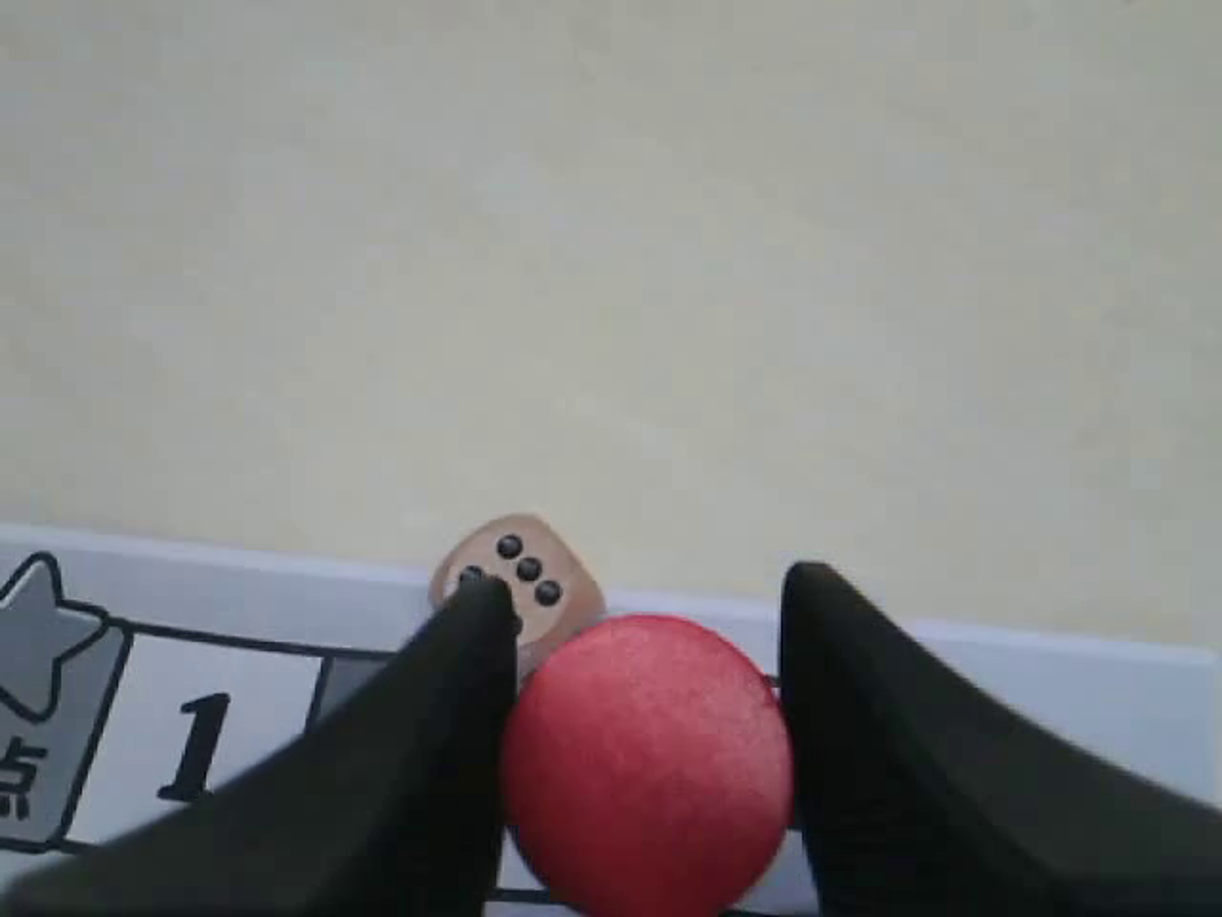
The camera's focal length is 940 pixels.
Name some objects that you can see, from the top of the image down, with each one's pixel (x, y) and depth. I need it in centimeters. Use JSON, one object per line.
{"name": "wooden dice", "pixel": [554, 595], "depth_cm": 18.8}
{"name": "white board game sheet", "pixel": [138, 679], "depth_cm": 21.7}

